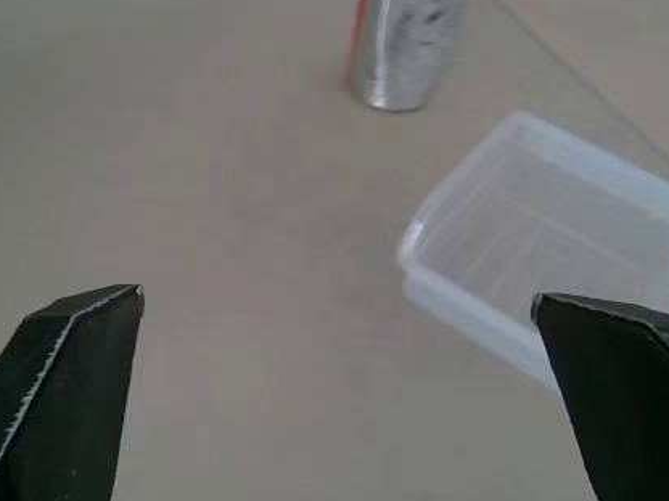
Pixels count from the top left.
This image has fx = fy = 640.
Give me the range from the camera to the box at column 565, row 246. 31.3 cm
Which of these is closer to the viewer: the spot at column 20, row 334 or the spot at column 512, row 291? the spot at column 20, row 334
Looking at this photo, is the spot at column 624, row 137 or the spot at column 526, row 166 farther from where the picture was taken? the spot at column 624, row 137
Can you tell how far the jar at column 410, row 5 is from the camera? 32.3 cm
From where the camera is, is the spot at column 557, row 276 the more distant one compared to the spot at column 132, row 302? Write 1 for yes and 0 for no. 1
Need depth of the spot at column 351, row 100 from the camera. 37.8 cm
The box at column 565, row 246 and the spot at column 132, row 302: distance? 26.0 cm
